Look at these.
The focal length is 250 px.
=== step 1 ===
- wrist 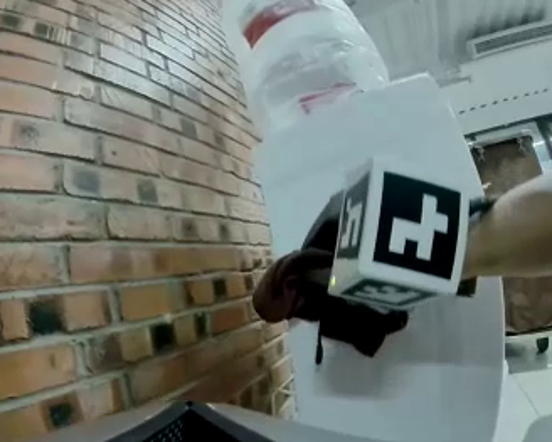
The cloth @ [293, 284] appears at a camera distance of 12.0 inches.
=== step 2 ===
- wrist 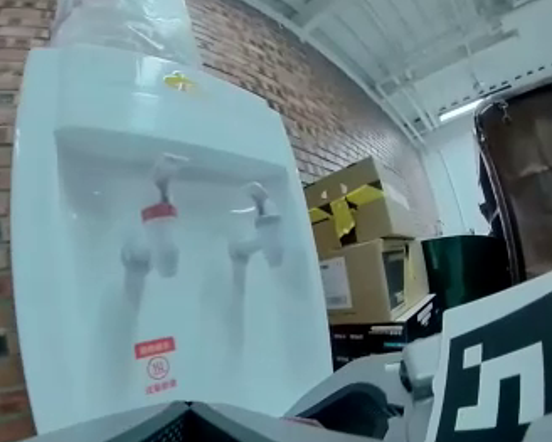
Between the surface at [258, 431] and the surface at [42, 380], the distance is 4.7 inches.
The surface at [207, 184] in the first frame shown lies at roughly 21.1 inches from the camera.
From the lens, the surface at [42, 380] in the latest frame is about 3.1 inches away.
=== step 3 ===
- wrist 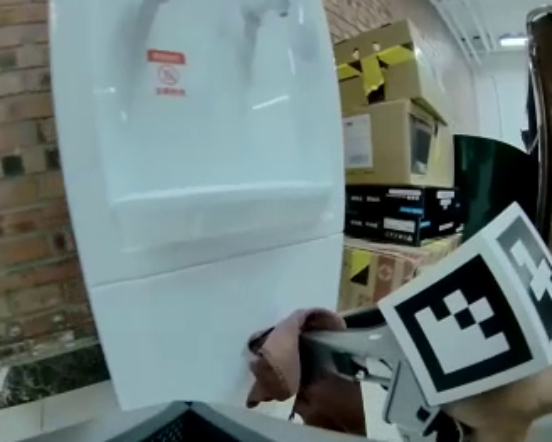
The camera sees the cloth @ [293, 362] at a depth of 7.5 inches.
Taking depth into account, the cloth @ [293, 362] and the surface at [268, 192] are 5.3 inches apart.
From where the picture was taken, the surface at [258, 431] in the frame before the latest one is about 2.7 inches away.
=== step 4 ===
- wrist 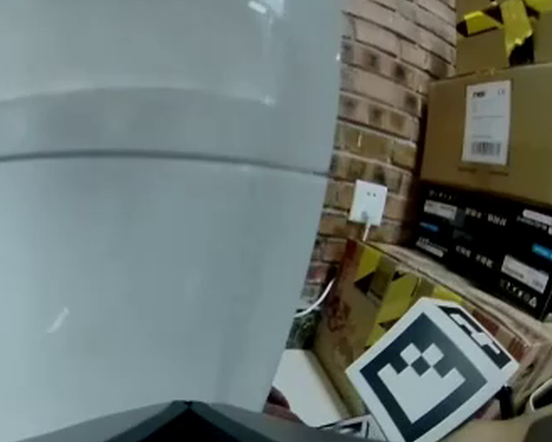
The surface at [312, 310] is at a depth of 23.8 inches.
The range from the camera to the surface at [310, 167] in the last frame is 4.1 inches.
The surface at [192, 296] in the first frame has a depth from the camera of 15.7 inches.
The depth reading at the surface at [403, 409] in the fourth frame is 4.7 inches.
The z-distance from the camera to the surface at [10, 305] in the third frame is 12.5 inches.
